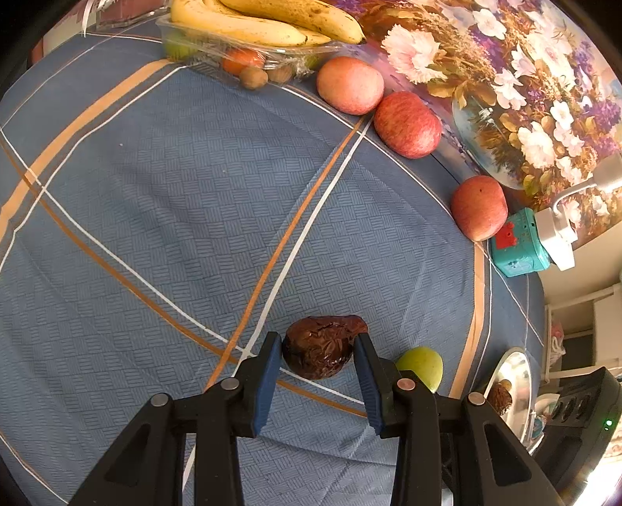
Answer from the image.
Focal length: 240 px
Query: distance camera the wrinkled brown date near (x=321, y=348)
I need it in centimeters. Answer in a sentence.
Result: Seen from the camera, the wrinkled brown date near (x=321, y=348) lies at a depth of 10.3cm.
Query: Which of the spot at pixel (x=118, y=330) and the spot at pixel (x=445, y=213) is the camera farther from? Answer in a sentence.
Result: Of the spot at pixel (x=118, y=330) and the spot at pixel (x=445, y=213), the more remote from the camera is the spot at pixel (x=445, y=213).
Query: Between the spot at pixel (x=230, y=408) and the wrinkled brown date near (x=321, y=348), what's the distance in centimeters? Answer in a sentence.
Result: The straight-line distance between the spot at pixel (x=230, y=408) and the wrinkled brown date near (x=321, y=348) is 5.1cm.
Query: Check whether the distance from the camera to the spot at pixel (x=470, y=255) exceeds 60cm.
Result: nope
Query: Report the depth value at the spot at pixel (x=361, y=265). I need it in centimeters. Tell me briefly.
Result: The spot at pixel (x=361, y=265) sits 16.7cm from the camera.
